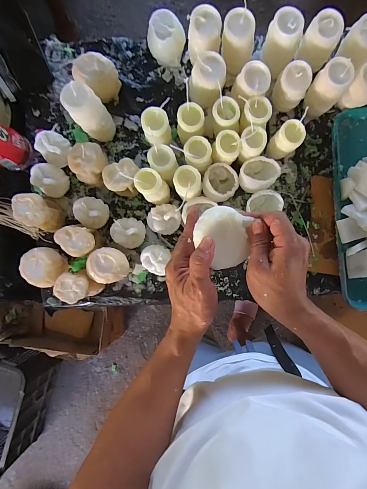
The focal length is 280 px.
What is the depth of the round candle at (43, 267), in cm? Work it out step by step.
Edges: (18, 267), (68, 267)
Actual size ≈ 10.6 cm
Apparent size = 68 − 18 = 50 px
Depth = focal length × actual size ÷ apparent size = 280 × 10.6 ÷ 50 = 59.4 cm
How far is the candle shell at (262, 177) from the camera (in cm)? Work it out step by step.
Edges: (239, 173), (281, 173)
Actual size ≈ 9.0 cm
Apparent size = 281 − 239 = 42 px
Depth = focal length × actual size ÷ apparent size = 280 × 9.0 ÷ 42 = 60.0 cm
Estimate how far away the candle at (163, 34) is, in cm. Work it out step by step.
Edges: (166, 9), (166, 67)
Actual size ≈ 12.3 cm
Apparent size = 67 − 9 = 58 px
Depth = focal length × actual size ÷ apparent size = 280 × 12.3 ÷ 58 = 59.4 cm
